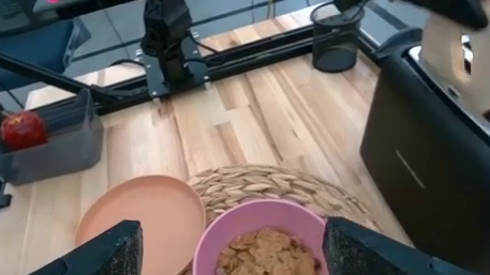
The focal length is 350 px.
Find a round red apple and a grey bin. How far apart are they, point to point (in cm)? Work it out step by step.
Round red apple: pixel (21, 127), depth ≈ 61.3 cm
Grey bin: pixel (70, 153), depth ≈ 58.9 cm
Difference across the image ≈ 10.6 cm
Depth difference = 61.3 - 58.9 = 2.4 cm
Distance = √(difference across the image² + depth difference²) = √(10.6² + 2.4²) = 10.9 cm
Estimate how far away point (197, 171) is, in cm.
56.0
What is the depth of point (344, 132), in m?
0.552
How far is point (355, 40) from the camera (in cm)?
63.5
